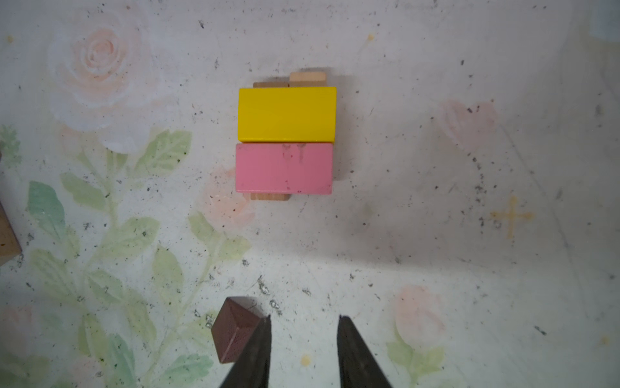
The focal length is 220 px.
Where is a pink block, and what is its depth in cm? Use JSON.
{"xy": [276, 167], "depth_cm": 13.2}
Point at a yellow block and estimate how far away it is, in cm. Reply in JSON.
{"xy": [283, 115], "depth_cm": 13.1}
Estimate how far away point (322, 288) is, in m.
0.161
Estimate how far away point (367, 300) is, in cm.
15.8
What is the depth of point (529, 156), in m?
0.144
